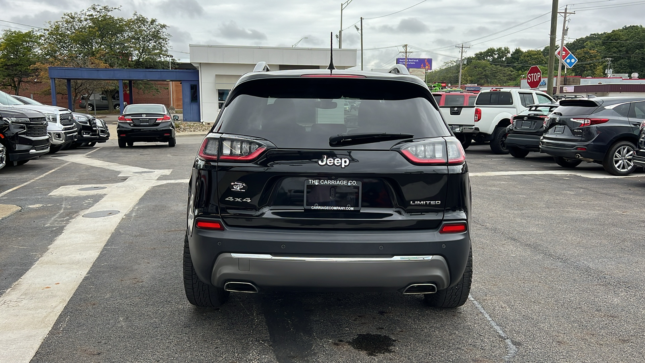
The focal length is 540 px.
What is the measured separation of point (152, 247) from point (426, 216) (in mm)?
3496

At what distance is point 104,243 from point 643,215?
7.16m

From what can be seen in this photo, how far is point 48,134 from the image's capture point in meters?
13.2

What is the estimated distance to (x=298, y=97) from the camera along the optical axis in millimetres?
3441

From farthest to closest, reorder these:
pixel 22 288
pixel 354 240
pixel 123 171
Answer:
pixel 123 171 > pixel 22 288 > pixel 354 240

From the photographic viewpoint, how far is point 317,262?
3.09 metres

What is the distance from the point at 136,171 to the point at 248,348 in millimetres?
9418

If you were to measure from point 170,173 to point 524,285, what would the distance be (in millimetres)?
8571

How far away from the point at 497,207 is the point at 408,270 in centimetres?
526

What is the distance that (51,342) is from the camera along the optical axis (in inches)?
135

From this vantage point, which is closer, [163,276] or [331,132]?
[331,132]

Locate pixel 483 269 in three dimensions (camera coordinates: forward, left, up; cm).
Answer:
(504, -152, -83)

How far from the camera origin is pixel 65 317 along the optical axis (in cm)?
384

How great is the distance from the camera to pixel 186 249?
3703 mm

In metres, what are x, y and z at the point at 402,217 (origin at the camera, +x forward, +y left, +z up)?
(3.18, -0.48, -0.21)

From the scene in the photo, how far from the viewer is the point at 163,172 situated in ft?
38.3

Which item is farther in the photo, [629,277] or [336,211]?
[629,277]

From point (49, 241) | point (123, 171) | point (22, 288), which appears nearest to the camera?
point (22, 288)

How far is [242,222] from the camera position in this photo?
10.5 feet

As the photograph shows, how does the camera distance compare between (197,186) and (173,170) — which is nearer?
(197,186)

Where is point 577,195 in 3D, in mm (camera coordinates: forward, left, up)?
(9102, -4328, -243)

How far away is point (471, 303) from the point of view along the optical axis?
4180mm

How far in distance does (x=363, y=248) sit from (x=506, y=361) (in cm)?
112
